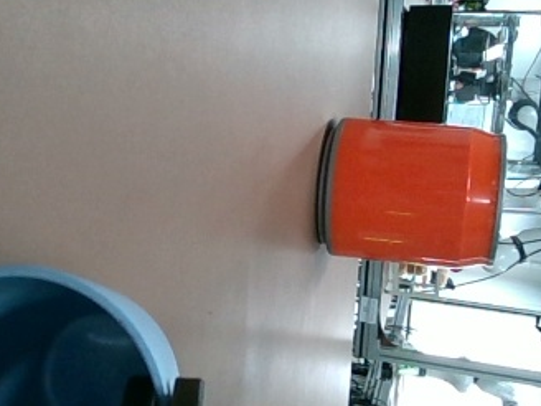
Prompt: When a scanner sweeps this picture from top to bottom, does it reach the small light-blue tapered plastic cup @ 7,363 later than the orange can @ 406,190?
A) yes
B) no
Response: A

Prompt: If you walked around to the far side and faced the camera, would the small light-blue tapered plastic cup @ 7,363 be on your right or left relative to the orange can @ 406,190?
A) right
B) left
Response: A

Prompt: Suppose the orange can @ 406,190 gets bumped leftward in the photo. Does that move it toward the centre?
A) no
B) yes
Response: B

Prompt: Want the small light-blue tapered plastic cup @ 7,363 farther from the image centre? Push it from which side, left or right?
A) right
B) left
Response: A

